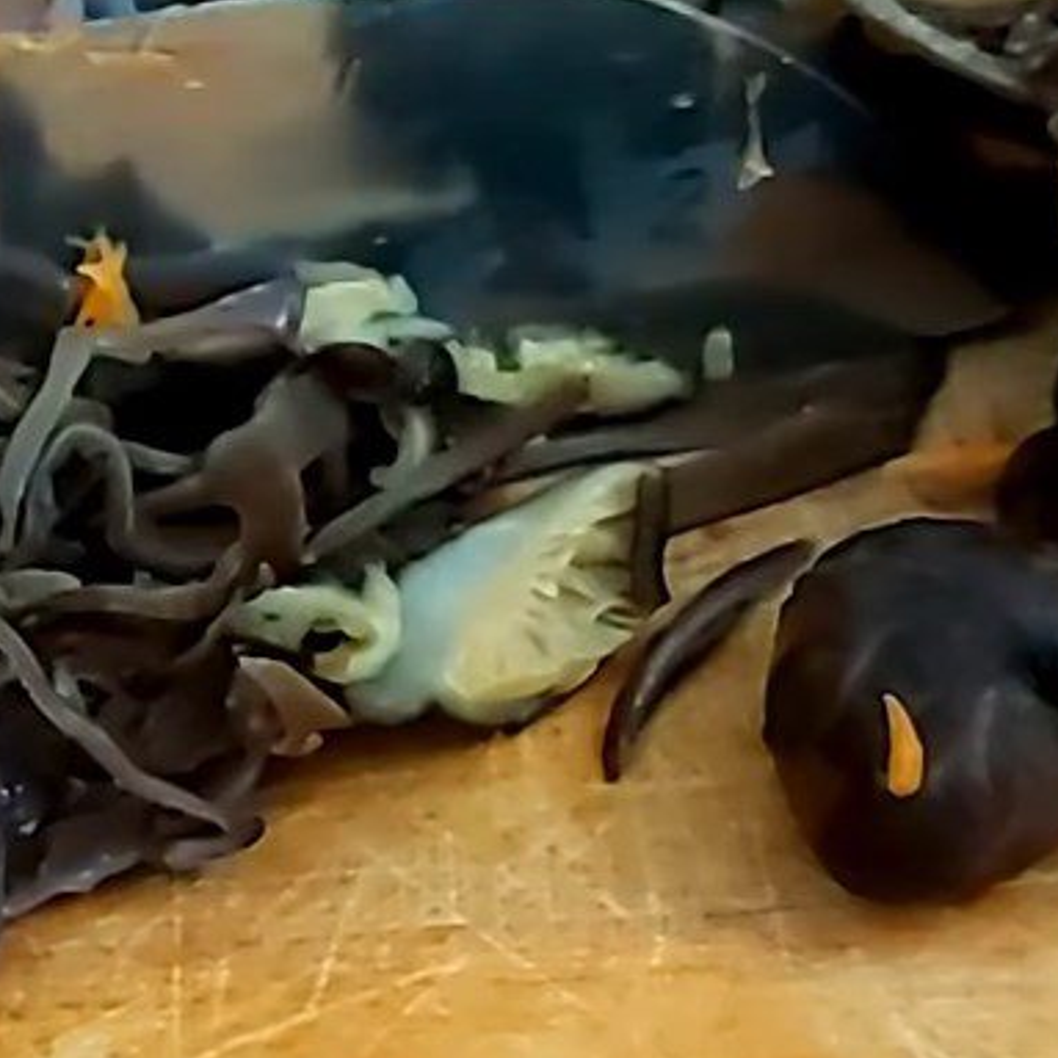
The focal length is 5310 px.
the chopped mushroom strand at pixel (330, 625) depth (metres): 0.481
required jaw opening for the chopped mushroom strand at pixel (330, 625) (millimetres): 9
